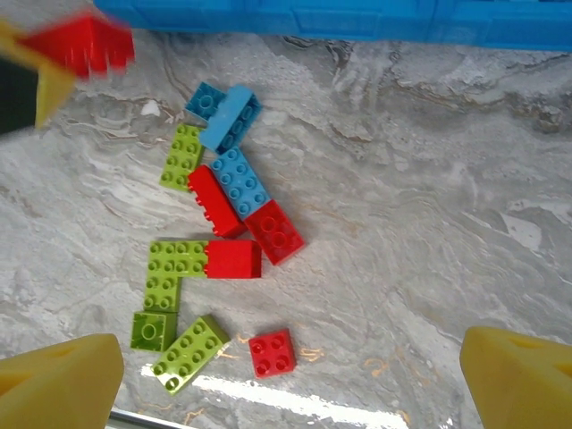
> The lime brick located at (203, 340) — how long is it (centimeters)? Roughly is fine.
close to 7 cm
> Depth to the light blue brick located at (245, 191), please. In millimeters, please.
It's roughly 307 mm from the lens.
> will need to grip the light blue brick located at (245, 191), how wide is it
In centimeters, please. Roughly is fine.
About 3 cm.
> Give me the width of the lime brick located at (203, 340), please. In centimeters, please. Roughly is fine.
3 cm
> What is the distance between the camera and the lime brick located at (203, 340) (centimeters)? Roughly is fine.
Around 29 cm.
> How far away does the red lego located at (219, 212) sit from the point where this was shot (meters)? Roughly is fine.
0.30 m, roughly.
